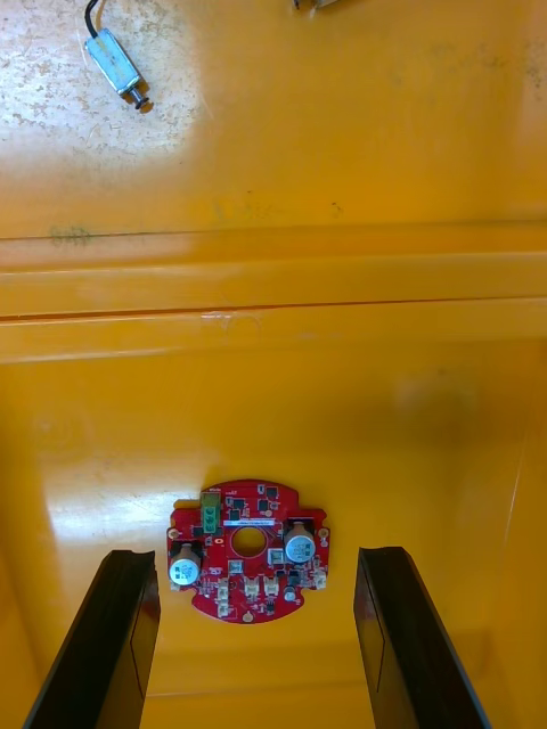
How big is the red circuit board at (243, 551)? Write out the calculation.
Physical size ≈ 9.1 cm
Endpoints: (168, 551), (328, 551)
Size in pixels = 328 − 168 = 160 px
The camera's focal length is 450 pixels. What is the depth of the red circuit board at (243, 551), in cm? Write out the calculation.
Distance = focal length × physical size / size in pixels = 450 × 9.1 / 160 = 25.6 cm
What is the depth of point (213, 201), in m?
0.197
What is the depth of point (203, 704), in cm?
30.2
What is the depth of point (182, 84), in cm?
18.1
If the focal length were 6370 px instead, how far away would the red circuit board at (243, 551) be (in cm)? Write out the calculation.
Distance = focal length × physical size / size in pixels = 6370 × 9.1 / 160 = 362.3 cm
